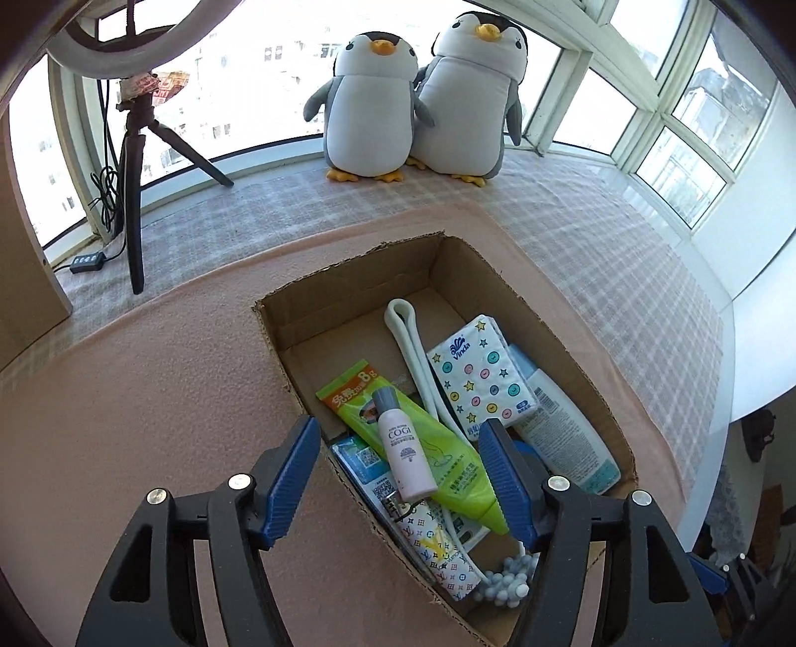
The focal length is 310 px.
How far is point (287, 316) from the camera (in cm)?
21.7
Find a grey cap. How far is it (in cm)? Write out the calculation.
Pixel: (403, 448)
Edge pixels: (385, 450), (418, 437)
Size in the image = sqrt((418 - 385)^2 + (450 - 437)^2) = 35 px
Real size: about 2.2 cm
Depth = focal length * real size / size in the image = 310 * 2.2 / 35 = 19.5 cm
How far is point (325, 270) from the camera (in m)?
0.212
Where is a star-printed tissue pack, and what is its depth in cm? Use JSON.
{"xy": [473, 377], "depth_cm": 21.9}
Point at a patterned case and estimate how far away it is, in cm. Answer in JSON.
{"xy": [442, 553], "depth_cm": 16.2}
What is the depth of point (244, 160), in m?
0.368
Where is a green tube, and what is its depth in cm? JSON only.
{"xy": [447, 457], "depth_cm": 19.1}
